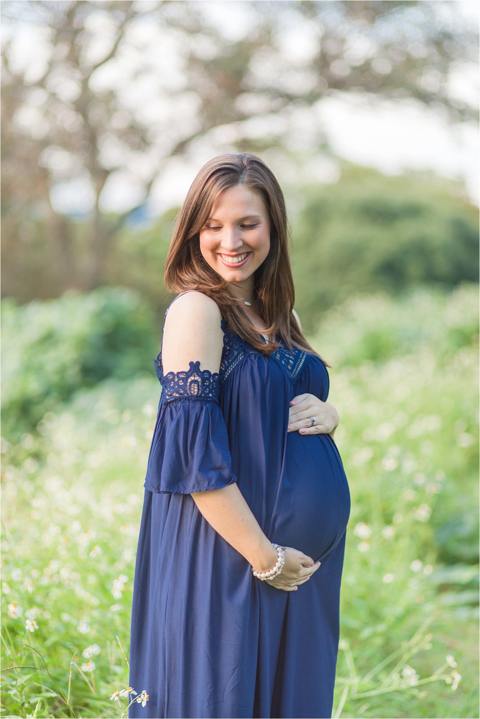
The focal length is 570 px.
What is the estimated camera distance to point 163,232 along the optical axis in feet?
47.4

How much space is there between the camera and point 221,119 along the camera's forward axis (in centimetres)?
1011

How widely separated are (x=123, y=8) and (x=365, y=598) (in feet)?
30.2

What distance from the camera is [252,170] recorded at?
1809 mm

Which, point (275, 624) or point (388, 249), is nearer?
point (275, 624)

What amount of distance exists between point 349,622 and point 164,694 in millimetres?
1541

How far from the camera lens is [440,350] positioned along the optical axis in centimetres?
827

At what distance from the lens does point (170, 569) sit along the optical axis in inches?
69.9

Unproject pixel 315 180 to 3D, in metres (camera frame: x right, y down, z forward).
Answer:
(2.07, -4.90, 15.69)

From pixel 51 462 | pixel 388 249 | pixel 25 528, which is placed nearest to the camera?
pixel 25 528

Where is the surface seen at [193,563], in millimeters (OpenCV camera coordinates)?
(-142, 616, 1734)

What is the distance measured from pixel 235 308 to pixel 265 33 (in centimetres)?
945

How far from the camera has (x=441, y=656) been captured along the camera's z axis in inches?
125

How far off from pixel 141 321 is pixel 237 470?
6265 mm

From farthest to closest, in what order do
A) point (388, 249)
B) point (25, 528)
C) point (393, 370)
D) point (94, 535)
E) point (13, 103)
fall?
point (388, 249) > point (13, 103) > point (393, 370) > point (25, 528) > point (94, 535)

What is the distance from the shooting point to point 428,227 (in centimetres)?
1399

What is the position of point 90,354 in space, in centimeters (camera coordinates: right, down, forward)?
(-180, -7, 691)

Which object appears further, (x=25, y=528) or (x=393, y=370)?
(x=393, y=370)

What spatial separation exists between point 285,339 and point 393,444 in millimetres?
3117

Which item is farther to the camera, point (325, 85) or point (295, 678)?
point (325, 85)

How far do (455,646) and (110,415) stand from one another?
3430 millimetres

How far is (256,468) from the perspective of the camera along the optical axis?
1.76 m

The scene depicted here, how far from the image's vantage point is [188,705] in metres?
1.73
